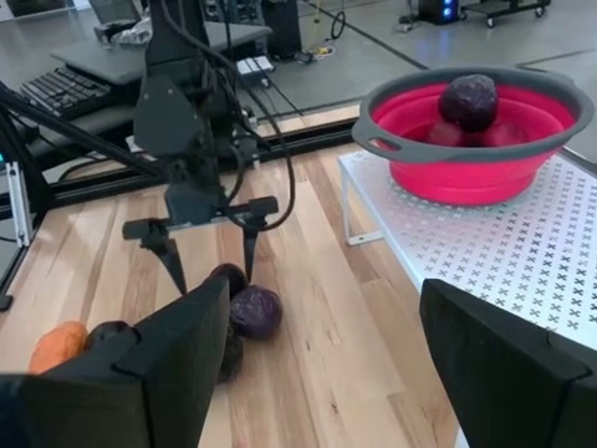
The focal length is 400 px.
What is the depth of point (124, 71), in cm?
96.9
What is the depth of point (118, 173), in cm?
81.6
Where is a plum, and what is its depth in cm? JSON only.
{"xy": [468, 98], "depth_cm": 40.8}
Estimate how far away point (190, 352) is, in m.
0.08
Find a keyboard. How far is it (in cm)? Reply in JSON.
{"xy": [61, 91], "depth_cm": 106.5}
